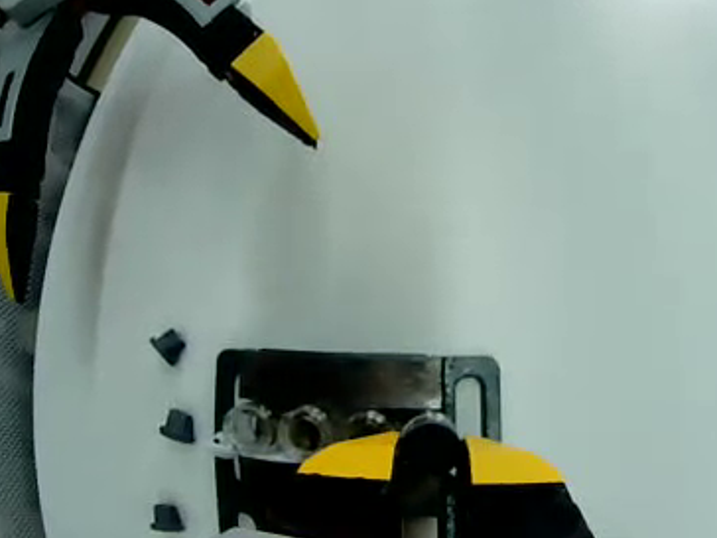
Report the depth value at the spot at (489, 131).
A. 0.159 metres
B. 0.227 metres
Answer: B
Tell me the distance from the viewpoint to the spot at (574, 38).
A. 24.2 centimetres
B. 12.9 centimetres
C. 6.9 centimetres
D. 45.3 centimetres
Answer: A
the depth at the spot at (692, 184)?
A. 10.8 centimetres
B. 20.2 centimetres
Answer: B
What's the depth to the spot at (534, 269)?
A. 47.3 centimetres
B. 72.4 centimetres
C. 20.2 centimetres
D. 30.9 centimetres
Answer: C
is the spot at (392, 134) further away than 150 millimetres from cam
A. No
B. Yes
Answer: B
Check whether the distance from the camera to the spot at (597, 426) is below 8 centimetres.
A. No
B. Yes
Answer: A
